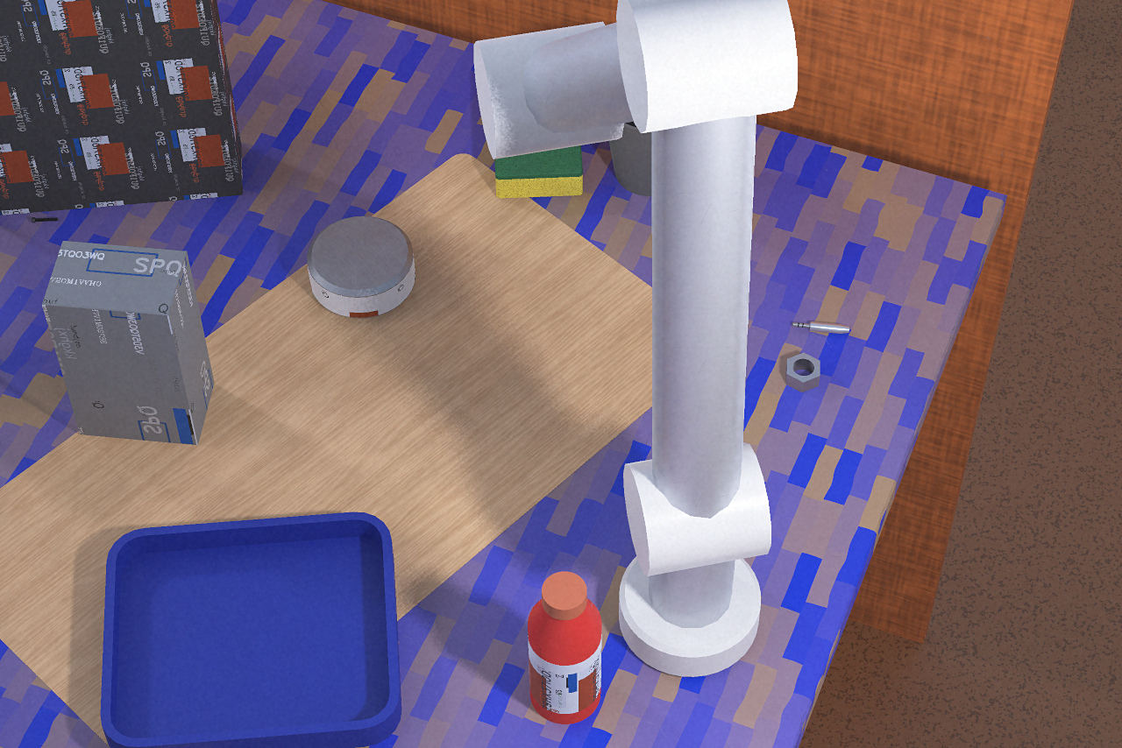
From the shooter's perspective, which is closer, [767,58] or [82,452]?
[767,58]

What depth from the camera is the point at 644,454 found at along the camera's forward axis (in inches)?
68.62

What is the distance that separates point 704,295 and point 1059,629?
136.4 cm

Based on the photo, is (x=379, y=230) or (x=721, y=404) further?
(x=379, y=230)

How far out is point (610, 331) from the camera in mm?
1816

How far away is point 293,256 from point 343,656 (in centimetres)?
38.5

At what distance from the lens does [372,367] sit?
179.5 cm

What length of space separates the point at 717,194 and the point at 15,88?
717mm

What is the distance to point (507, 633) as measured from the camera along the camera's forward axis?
1647mm

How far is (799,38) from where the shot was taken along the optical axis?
1941mm

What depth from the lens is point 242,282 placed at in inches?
72.82

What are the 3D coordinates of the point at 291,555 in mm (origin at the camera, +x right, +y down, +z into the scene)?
(-199, 134, 1685)

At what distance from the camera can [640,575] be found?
1.635 metres

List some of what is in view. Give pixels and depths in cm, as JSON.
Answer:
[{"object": "box", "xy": [130, 342], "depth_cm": 165.4}, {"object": "plug", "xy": [824, 327], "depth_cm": 180.9}]

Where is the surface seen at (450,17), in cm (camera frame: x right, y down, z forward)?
(-10.1, -32.7, 209.0)

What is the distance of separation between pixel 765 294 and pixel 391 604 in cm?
42.1

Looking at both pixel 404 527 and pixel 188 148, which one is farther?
pixel 188 148

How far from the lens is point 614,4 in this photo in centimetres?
199.7
